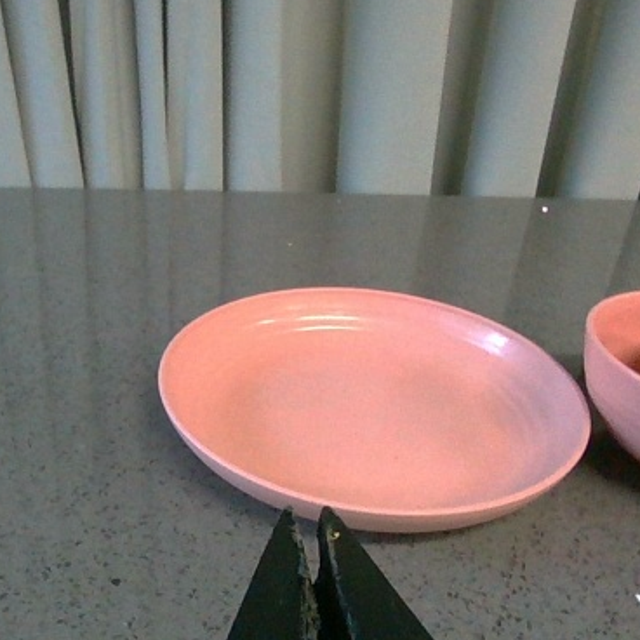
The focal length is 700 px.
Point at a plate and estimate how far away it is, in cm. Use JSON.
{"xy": [392, 409], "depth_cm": 34.3}
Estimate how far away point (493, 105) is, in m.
0.668
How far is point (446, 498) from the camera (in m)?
0.284
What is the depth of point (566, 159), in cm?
70.7
